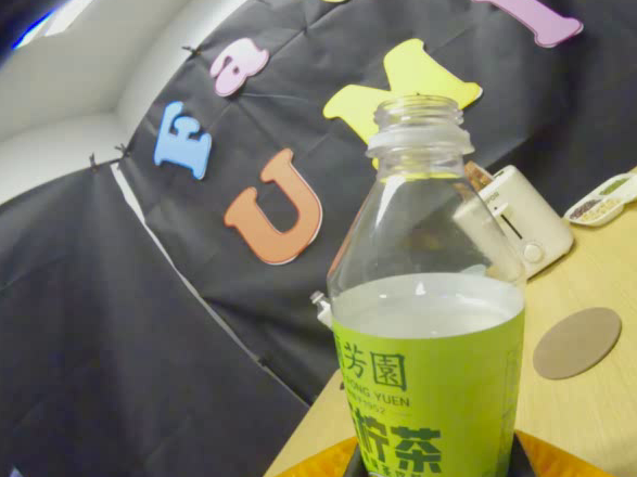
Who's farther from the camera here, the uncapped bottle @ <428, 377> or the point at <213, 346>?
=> The point at <213, 346>
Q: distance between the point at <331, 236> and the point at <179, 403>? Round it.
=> 72 centimeters
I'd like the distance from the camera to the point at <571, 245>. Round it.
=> 42 centimeters
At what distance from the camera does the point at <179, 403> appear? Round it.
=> 87 centimeters
